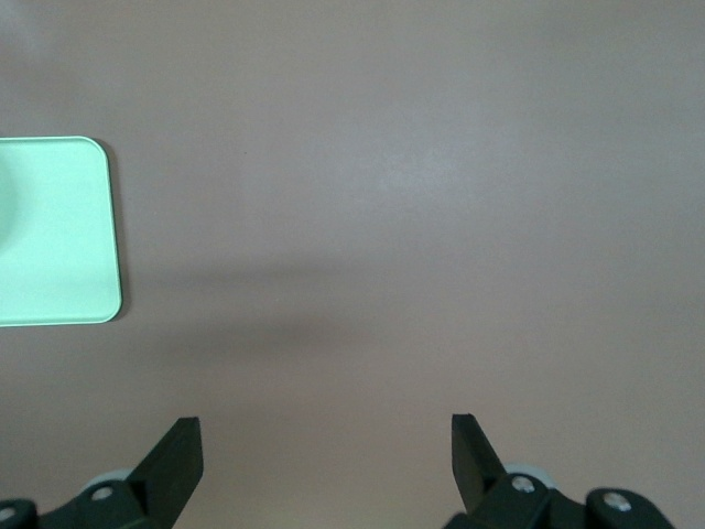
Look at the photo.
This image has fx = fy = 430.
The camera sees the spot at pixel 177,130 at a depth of 59.5 centimetres.
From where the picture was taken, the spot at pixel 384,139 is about 60.3 centimetres away.
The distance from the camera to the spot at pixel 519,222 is 62.2 centimetres.
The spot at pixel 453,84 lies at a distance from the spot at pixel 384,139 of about 12.2 centimetres.
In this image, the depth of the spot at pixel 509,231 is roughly 62.4 centimetres.
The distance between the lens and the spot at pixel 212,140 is 59.8 centimetres.
